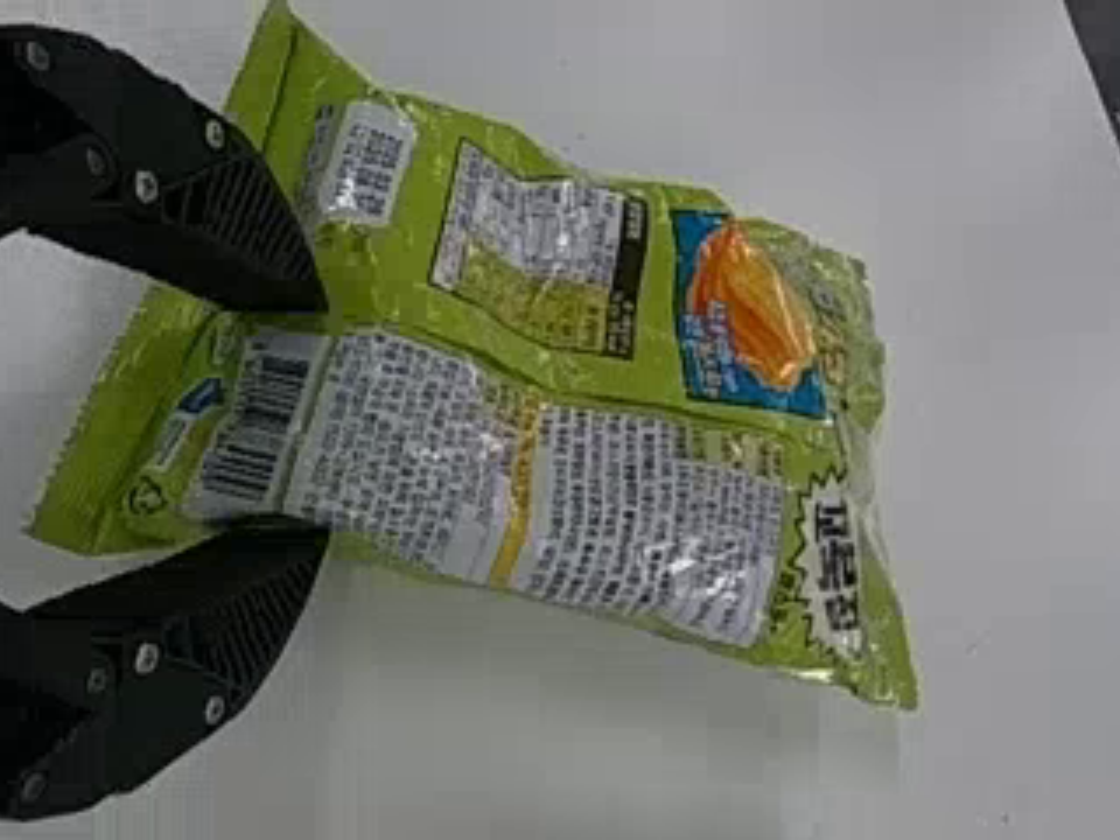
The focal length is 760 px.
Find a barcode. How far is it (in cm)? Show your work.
Pixel: (239, 463)
Edges: (231, 495), (277, 359)
Span in the image = √((277 − 231)² + (495 − 359)²) = 144 px
True span ≈ 3.3 cm
Depth = focal length × true span / span in the image = 760 × 3.3 / 144 = 17.4 cm
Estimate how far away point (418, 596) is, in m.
0.22
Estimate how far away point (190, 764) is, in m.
0.18
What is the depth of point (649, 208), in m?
0.24
